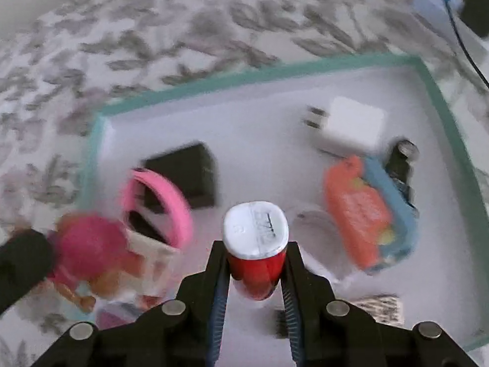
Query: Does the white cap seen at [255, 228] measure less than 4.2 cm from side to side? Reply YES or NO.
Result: YES.
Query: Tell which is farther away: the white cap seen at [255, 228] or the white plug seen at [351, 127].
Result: The white plug.
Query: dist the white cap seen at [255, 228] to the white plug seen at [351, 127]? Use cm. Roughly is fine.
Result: Roughly 14 cm.
